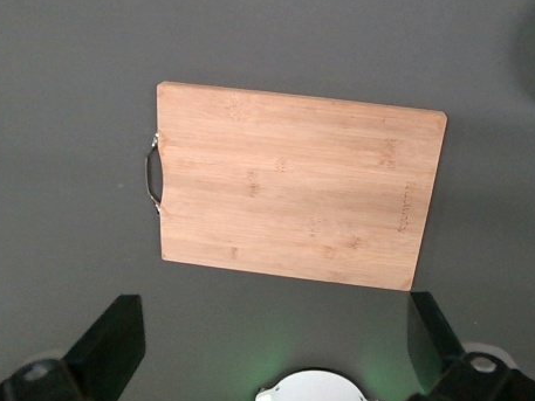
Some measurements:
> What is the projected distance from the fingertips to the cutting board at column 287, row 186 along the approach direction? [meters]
Approximately 0.383 meters.
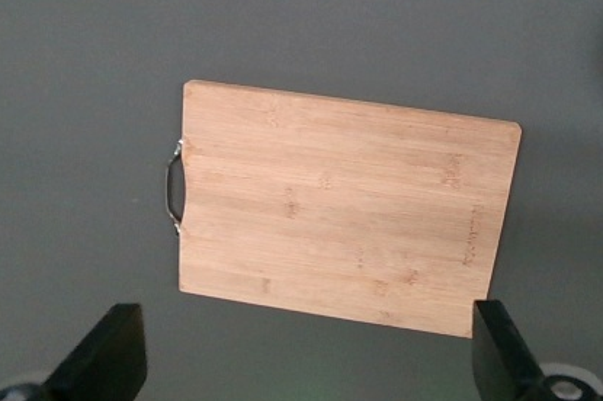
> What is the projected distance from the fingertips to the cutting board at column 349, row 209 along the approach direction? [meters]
Approximately 0.404 meters.
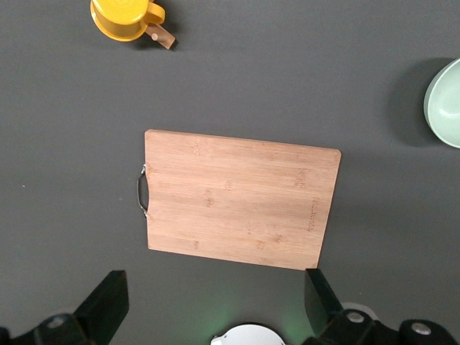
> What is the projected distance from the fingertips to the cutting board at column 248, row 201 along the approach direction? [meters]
Approximately 0.376 meters.
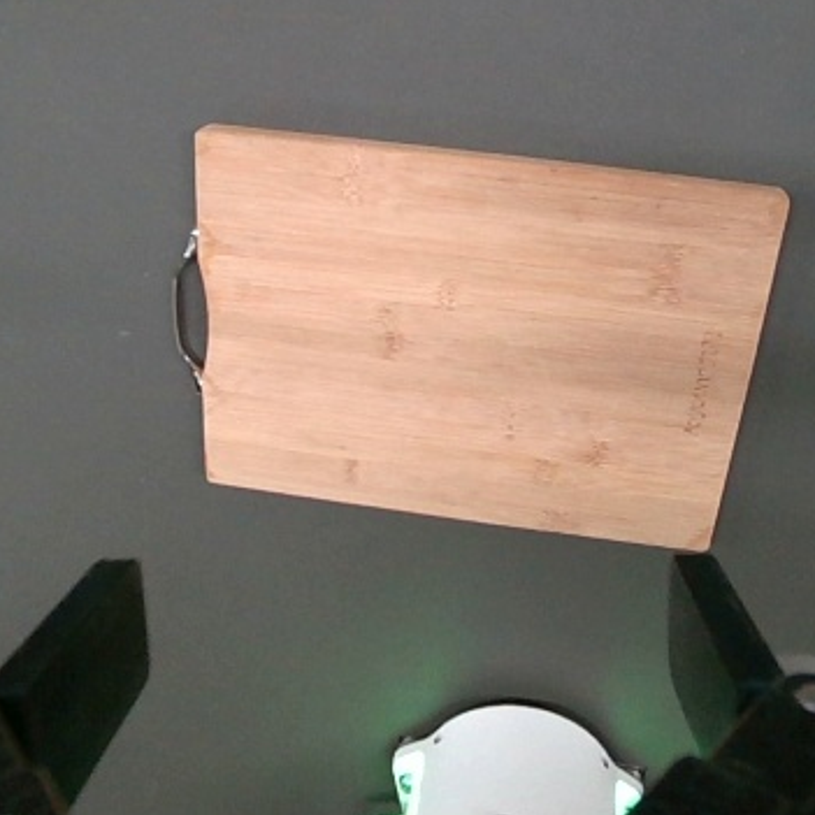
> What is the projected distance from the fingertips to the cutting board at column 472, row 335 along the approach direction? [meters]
Approximately 0.368 meters.
